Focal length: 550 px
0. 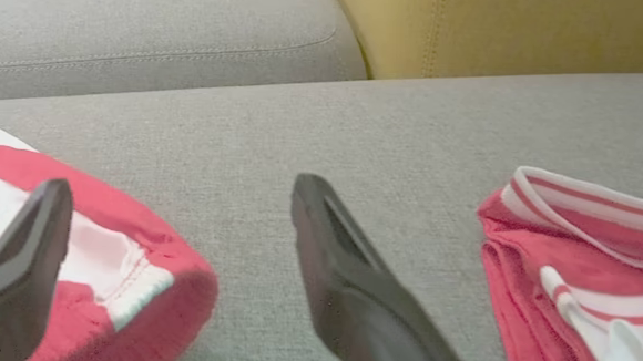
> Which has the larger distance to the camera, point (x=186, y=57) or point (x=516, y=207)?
Point (x=186, y=57).
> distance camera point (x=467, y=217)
26.9 centimeters.
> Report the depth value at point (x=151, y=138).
31.2 centimeters.
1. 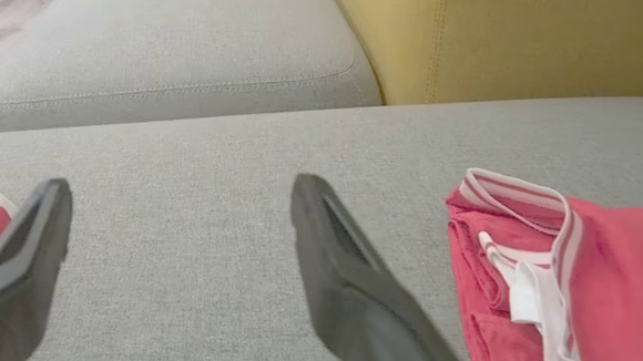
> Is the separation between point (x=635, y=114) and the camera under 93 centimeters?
Yes.
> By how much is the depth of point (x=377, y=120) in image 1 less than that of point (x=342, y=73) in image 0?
9.3 centimeters.
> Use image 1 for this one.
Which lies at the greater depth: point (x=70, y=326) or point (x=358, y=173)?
Point (x=358, y=173).
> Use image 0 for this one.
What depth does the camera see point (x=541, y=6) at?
50.5 centimeters.
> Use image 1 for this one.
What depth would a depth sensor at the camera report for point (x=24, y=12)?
212.9 centimeters.
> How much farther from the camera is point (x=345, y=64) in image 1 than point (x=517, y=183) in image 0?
47.2 centimeters.
